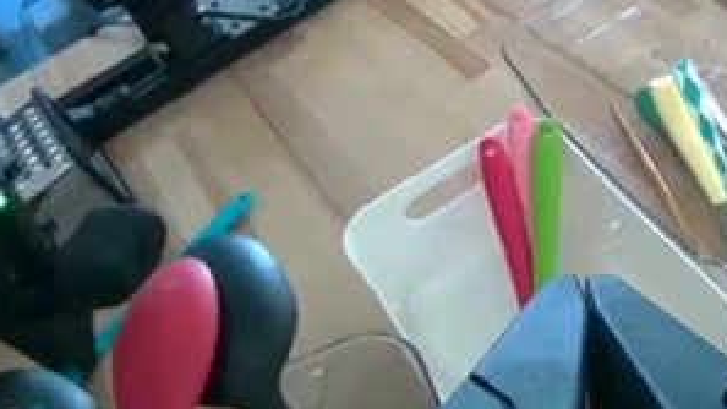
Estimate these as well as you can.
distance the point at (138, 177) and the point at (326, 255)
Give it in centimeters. roughly 21.8 cm
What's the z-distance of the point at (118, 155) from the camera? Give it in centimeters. The point at (118, 155) sits about 73.5 cm away.
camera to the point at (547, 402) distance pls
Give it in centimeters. Looks like 6.8 cm.
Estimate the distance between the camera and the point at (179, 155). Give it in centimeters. It's 70.4 cm away.
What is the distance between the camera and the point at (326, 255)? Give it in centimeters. Looks like 56.4 cm.
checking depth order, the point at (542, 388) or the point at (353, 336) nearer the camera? That would be the point at (542, 388).
